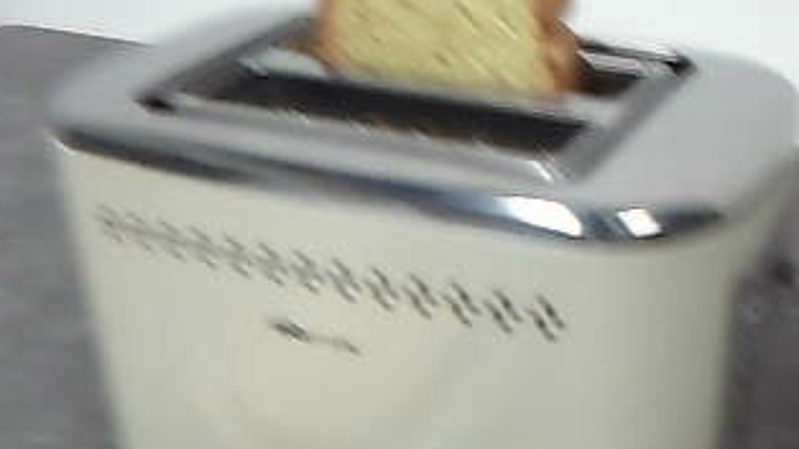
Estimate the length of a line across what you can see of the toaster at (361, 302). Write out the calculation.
True size ≈ 24.0 cm
Edge pixels: (79, 276), (760, 341)
Apparent size = √((760 − 79)² + (341 − 276)²) = 684 px
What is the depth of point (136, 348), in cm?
41.7
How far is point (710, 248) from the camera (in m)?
0.332
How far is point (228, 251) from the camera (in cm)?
36.7
